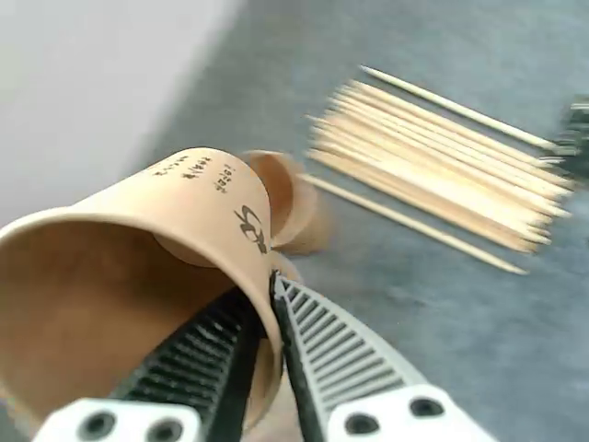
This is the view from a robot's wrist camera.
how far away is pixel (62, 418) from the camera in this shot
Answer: 7.5 centimetres.
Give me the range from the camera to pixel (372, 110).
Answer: 37.9 centimetres.
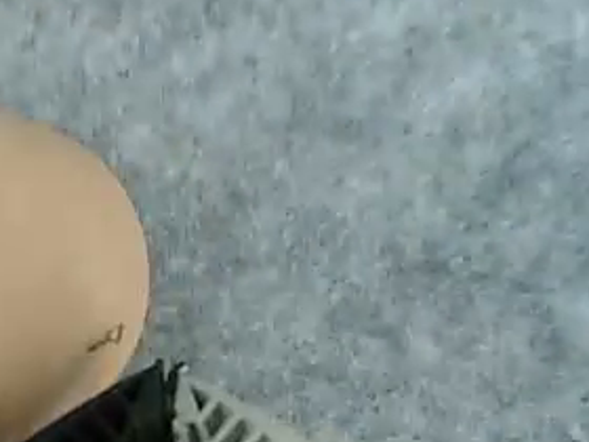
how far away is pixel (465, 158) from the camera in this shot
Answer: 16.3 centimetres.
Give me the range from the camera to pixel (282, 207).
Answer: 16.8 centimetres.
